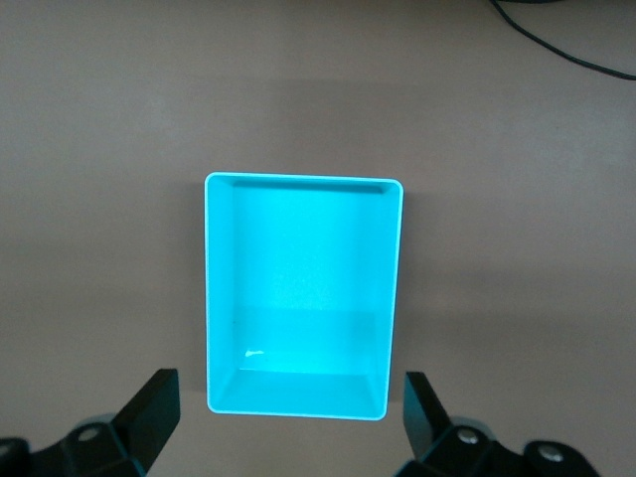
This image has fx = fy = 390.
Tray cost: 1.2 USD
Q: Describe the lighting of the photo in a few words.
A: Dim, with soft shadows
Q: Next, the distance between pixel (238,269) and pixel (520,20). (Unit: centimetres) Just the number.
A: 51.6
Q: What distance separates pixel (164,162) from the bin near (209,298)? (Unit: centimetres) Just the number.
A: 21.9
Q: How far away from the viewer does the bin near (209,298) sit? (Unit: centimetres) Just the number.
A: 46.9
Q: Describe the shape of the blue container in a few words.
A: Rectangular with rounded corners
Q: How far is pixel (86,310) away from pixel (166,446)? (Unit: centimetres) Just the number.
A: 25.2
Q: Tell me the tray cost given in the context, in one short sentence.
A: The tray cost is 1.2 USD.
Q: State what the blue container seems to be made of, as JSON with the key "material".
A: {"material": "plastic"}
